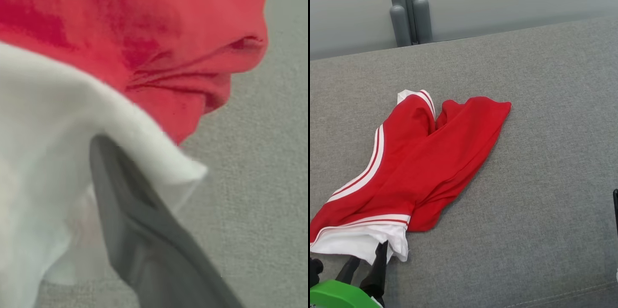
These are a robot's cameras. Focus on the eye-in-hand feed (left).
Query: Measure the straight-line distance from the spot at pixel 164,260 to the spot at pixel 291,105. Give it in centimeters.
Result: ~30.4 centimeters
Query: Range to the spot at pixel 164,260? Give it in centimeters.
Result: 8.1 centimeters.
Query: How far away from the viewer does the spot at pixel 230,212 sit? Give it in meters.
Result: The spot at pixel 230,212 sits about 0.256 meters away.
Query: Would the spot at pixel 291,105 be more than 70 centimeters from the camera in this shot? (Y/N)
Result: N
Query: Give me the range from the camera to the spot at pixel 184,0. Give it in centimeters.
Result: 17.2 centimeters, roughly.
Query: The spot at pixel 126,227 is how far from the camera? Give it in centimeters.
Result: 8.5 centimeters from the camera.
